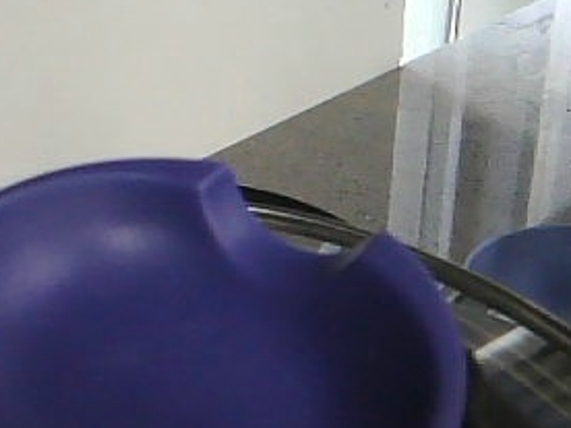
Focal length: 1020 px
| straight-line distance the surface at (565, 172) to the surface at (170, 321) (centimeters) | 67.9 |
| depth to the surface at (565, 172) (centimeters) | 76.0 |
| the surface at (170, 321) range from camera (centimeters) | 11.7 |
| the surface at (23, 42)–the surface at (538, 387) distance (centimeters) | 46.0 |
| the surface at (538, 387) camera depth (centimeters) | 17.3 |
